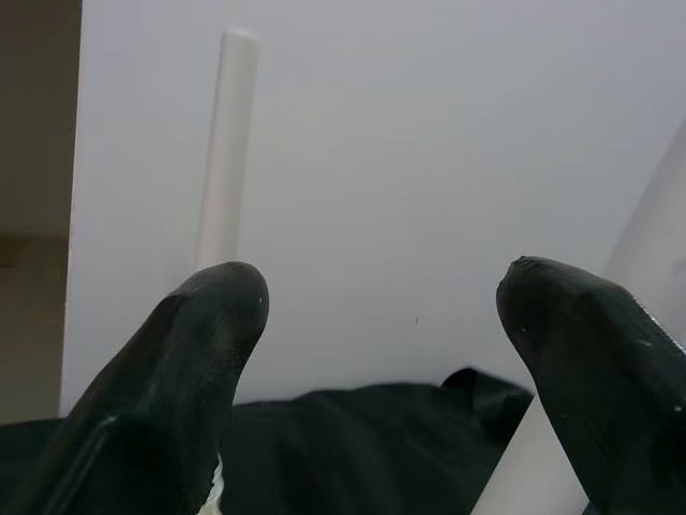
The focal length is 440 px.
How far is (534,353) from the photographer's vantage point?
87 millimetres

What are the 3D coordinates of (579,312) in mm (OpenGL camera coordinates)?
(40, -9, -73)

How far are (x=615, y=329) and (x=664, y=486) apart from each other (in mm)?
22

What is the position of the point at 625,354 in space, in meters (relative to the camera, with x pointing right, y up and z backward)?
(0.041, -0.014, -0.064)

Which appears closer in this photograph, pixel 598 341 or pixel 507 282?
pixel 598 341

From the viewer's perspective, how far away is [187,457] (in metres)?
0.063

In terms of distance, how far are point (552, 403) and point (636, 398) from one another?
21mm

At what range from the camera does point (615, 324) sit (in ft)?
0.222

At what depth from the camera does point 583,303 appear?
2.89 inches

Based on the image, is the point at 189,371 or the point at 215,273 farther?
the point at 215,273

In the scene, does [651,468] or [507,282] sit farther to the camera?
[507,282]

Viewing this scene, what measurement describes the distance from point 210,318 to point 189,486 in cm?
2.6

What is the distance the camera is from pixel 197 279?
83mm

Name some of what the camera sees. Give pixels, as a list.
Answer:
- white leg [227, 140]

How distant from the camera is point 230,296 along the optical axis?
8.0cm

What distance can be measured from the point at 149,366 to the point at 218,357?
0.013 metres

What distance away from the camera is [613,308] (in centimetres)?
7.0

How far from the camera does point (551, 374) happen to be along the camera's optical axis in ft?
0.262
